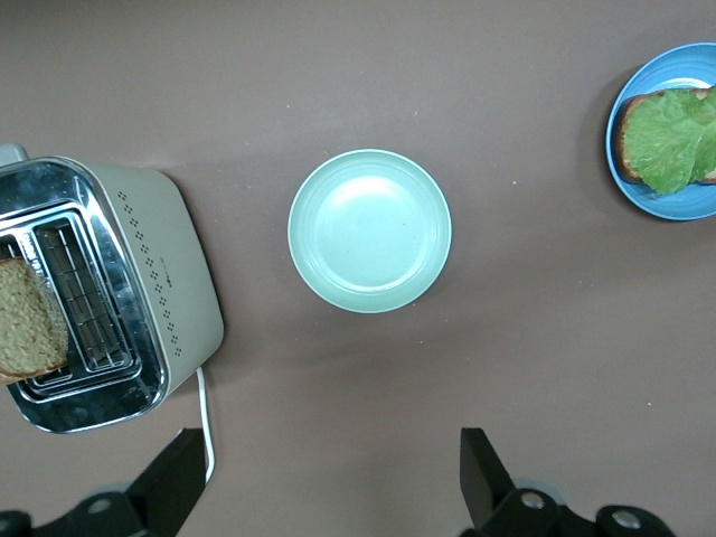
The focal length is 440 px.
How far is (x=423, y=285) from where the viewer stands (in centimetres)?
54.0

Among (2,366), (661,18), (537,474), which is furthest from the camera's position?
(537,474)

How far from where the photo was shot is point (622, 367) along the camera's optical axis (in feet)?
1.88

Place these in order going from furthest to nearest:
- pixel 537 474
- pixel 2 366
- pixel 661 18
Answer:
pixel 537 474
pixel 661 18
pixel 2 366

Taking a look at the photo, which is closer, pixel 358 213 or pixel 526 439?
pixel 358 213

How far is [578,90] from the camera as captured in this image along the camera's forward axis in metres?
0.52

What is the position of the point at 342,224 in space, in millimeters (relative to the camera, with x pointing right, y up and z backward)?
(-23, 61, -543)

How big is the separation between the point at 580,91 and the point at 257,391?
55.9 cm

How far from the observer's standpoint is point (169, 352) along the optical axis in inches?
16.20

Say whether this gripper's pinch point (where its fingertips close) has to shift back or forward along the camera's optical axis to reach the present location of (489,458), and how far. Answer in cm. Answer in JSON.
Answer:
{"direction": "back", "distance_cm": 3.8}

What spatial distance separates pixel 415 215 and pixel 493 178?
0.353 feet

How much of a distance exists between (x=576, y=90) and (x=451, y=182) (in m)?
0.18

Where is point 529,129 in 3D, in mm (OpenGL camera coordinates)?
(205, 176, -527)

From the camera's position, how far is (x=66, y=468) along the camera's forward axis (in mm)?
614

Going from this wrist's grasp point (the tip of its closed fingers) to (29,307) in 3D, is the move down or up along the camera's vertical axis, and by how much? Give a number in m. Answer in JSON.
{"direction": "up", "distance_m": 0.032}

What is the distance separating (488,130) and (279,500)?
57.6 cm

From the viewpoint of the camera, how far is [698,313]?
559 mm

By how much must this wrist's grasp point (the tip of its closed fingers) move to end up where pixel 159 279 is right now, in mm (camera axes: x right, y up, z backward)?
(-187, 57, -258)

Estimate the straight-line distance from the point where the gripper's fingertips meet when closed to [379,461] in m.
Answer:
0.48

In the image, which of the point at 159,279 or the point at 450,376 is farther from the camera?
the point at 450,376

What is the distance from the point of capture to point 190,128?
53.4 cm

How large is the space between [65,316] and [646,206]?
0.64 metres

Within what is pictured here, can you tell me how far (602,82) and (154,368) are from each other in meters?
0.59

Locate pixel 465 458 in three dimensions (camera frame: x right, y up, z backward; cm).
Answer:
(3.4, -6.0, -13.9)

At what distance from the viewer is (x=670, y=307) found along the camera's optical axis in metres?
0.56

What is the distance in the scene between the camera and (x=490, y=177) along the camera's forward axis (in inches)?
21.13
